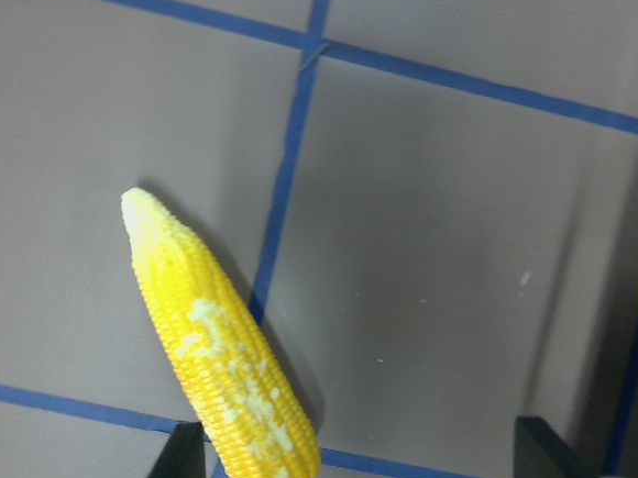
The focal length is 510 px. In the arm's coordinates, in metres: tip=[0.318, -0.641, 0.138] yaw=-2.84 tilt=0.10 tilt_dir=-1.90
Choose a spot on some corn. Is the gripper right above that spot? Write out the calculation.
Corn: at (230, 375)
Spot straight below the gripper: (324, 334)
Gap right in the image ≈ -0.051 m
Gap up in the image ≈ -0.010 m
Image right, in the arm's axes = (cos(yaw), sin(yaw)) = (cos(-2.84), sin(-2.84)) = (-0.955, -0.297)
Image up, in the arm's axes = (-sin(yaw), cos(yaw)) = (0.297, -0.955)
Move = gap right × image right + gap up × image up = -0.051 × (-0.955, -0.297) + (-0.010) × (0.297, -0.955) = (0.046, 0.025) m
Target = tip + move = (0.318, -0.641) + (0.046, 0.025) = (0.364, -0.616) m
Distance to move = √(0.046² + 0.025²) = 0.052 m
Lined up (within 0.02 m)? 0.052 ≥ 0.02, so no
